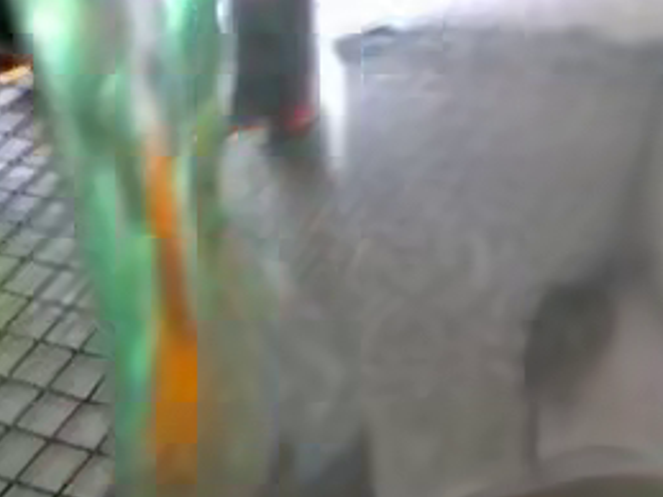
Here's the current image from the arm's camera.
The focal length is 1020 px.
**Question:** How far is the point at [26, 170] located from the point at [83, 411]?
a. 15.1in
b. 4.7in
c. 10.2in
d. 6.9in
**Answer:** b.

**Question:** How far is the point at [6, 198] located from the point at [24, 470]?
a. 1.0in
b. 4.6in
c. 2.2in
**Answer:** b.

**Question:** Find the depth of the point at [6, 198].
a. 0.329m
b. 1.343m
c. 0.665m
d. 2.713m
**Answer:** a.

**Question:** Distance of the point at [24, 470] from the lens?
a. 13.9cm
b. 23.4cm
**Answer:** b.

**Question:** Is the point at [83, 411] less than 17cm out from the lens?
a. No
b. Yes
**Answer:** a.

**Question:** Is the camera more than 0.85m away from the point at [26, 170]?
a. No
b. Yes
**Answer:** a.

